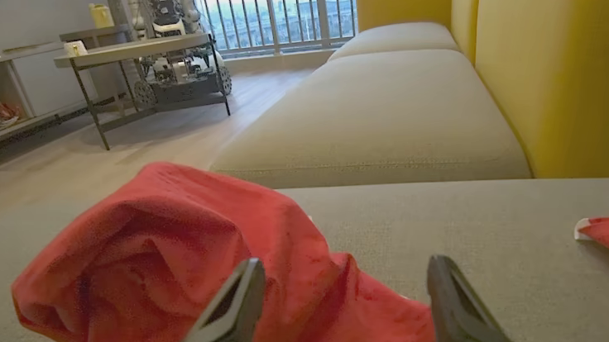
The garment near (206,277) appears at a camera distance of 0.19 meters.
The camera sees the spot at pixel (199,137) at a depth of 2.12 meters.
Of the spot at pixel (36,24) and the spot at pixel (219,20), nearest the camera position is the spot at pixel (36,24).
